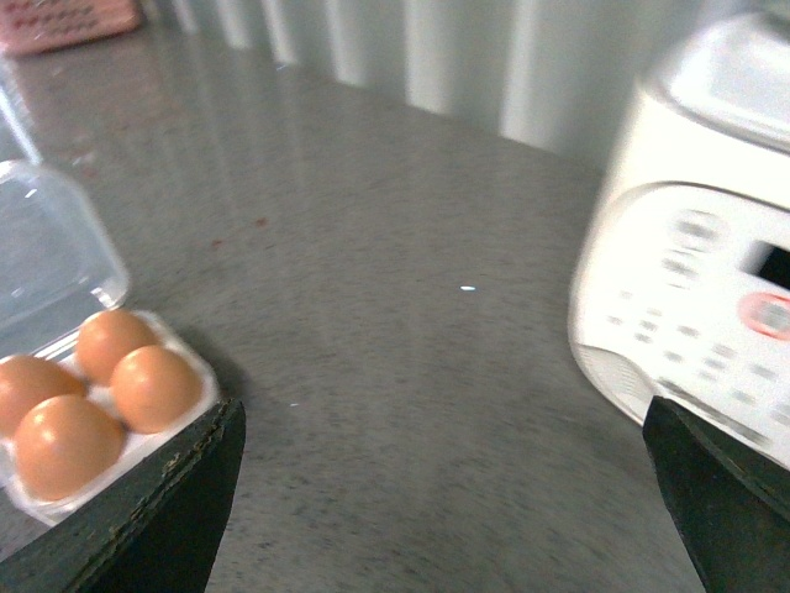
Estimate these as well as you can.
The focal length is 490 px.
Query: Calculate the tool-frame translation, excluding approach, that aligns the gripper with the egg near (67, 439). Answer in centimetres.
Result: Move 15.7 cm to the left and 9.4 cm down.
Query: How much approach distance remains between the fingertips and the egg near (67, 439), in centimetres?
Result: 8.4 cm or so.
